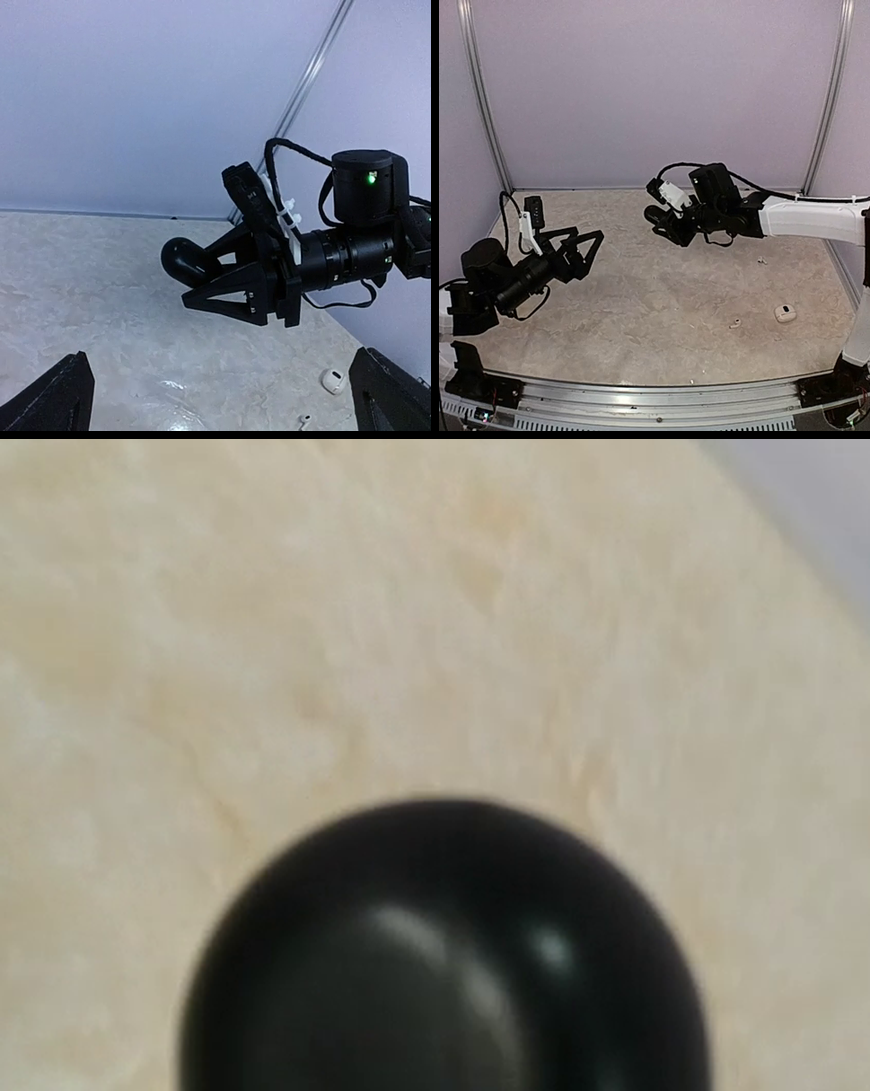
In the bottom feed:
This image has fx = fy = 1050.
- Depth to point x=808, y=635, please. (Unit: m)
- 0.505m
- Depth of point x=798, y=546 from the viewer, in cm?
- 54.7cm
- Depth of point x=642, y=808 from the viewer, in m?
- 0.413m
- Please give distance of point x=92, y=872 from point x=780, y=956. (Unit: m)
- 0.254m
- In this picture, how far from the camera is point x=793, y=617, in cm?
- 50.9cm
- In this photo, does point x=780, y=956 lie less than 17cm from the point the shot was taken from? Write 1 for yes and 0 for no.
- 0
